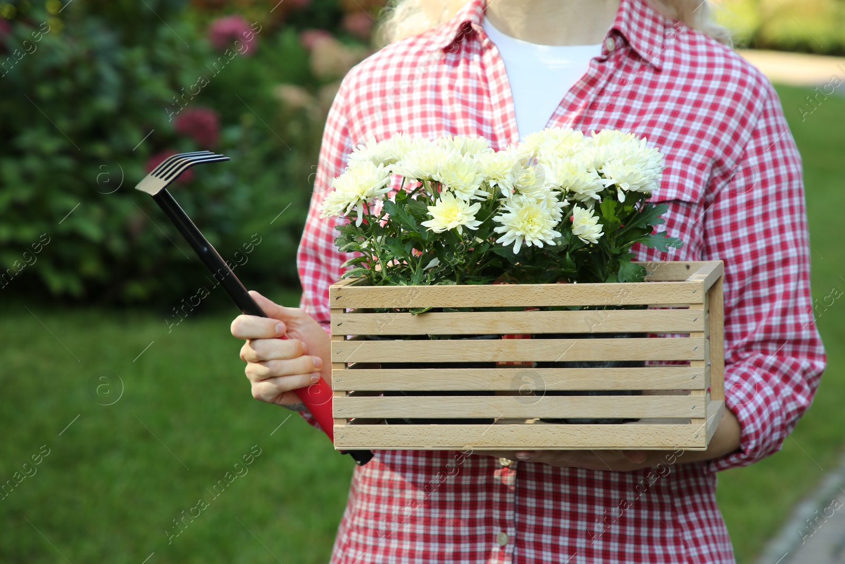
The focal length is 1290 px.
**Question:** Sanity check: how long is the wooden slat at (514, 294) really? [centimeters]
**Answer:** 30.8 cm

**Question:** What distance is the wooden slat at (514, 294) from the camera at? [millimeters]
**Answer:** 1068 mm

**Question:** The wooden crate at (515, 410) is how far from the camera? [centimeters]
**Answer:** 107.0 cm

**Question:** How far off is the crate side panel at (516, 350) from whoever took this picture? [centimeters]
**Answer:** 107.1 cm

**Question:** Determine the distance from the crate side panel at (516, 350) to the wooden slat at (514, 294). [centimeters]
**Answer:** 4.6 cm

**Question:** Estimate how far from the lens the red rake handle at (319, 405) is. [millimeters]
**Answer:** 1214 mm

